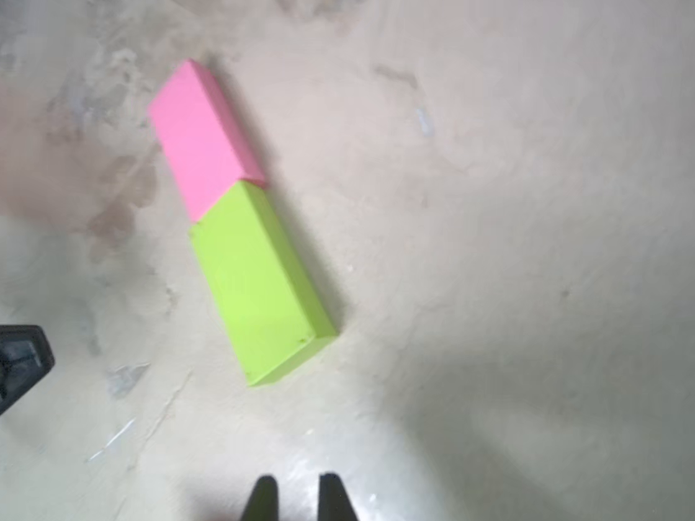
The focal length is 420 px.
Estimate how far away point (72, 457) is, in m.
0.202
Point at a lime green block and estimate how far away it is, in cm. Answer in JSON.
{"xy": [277, 323], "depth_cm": 13.1}
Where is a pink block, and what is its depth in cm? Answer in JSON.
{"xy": [207, 150], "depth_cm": 15.7}
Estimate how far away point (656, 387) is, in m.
0.093
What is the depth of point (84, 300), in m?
0.212
